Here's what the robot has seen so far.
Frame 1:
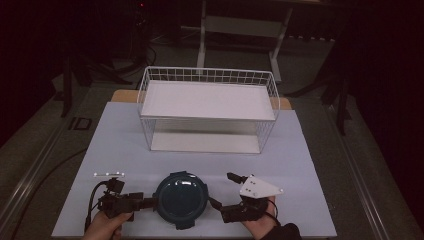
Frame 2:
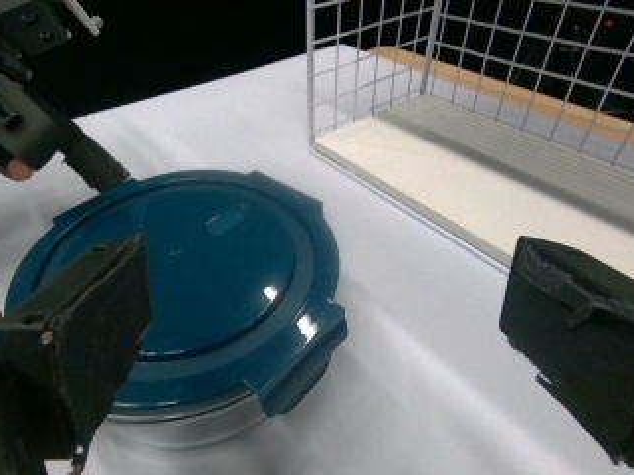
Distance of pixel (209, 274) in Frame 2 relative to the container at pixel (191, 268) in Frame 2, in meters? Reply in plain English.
Close to 0.009 m.
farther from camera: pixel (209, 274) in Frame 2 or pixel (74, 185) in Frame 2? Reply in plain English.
It would be pixel (74, 185) in Frame 2.
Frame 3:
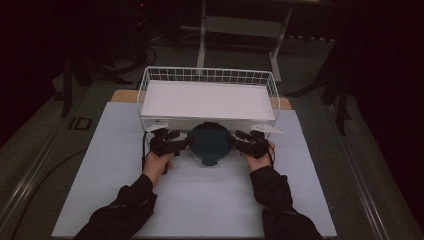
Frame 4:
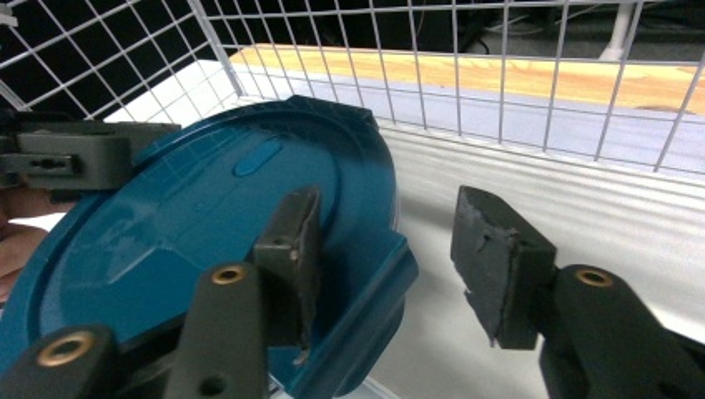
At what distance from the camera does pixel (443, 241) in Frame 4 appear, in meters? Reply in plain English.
I'd estimate 0.180 m.
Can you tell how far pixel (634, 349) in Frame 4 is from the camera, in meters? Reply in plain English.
0.049 m, roughly.
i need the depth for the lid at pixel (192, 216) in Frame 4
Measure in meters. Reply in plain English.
That's 0.137 m.
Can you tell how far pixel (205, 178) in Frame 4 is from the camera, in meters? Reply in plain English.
Approximately 0.152 m.
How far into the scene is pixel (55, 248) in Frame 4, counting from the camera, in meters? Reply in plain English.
Close to 0.132 m.
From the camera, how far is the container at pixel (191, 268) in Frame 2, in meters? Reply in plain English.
Depth: 0.184 m.
